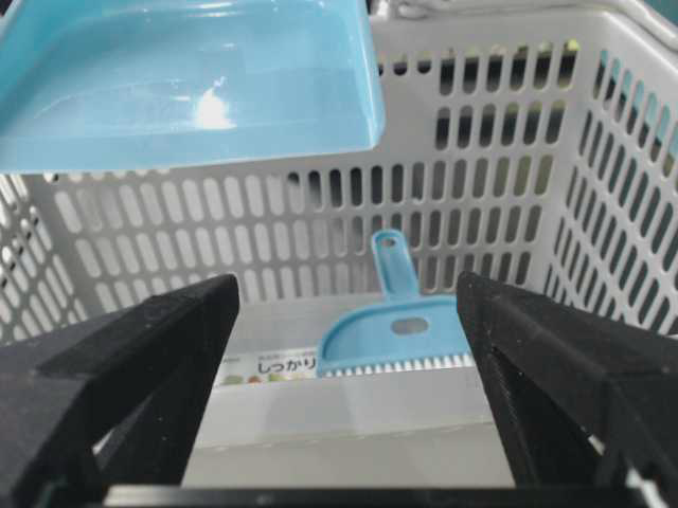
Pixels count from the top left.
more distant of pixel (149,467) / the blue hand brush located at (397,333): The blue hand brush located at (397,333).
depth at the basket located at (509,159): 481 millimeters.
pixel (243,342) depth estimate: 485 millimeters.
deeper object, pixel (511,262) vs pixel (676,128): Pixel (511,262).
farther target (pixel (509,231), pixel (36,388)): Pixel (509,231).
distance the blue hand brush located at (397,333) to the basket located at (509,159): 155 millimeters.
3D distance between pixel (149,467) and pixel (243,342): 370 millimeters.
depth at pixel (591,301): 455 millimeters.
